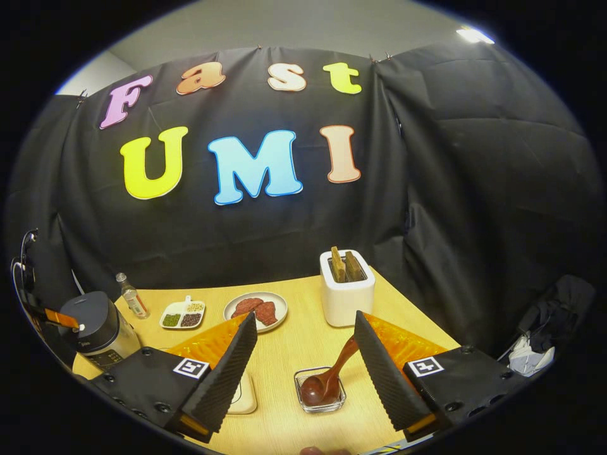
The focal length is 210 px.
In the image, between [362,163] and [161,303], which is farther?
[362,163]

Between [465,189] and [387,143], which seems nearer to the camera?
[465,189]

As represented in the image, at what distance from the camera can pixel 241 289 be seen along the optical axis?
28.67 inches

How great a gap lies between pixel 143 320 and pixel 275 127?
105.2cm

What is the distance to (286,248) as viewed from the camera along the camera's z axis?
895 mm

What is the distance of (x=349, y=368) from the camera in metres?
0.335

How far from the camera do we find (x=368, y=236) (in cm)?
101.3

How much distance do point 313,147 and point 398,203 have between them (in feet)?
1.742

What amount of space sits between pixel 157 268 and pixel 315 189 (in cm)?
84.3

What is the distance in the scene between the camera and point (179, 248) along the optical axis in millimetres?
763

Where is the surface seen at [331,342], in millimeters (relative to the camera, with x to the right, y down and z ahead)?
(71, 327, 429)

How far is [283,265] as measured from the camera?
0.906 metres

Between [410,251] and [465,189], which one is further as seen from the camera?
[410,251]

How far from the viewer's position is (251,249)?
2.803 ft

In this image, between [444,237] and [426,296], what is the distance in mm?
329

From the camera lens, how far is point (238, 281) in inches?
33.91

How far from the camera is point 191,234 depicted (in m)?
0.769

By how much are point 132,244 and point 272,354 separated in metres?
0.813

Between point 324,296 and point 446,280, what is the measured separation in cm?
64.3

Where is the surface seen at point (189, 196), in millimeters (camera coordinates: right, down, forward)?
(-473, -151, 740)

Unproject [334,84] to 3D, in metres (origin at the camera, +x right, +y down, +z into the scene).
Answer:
(0.173, -0.910, 0.860)
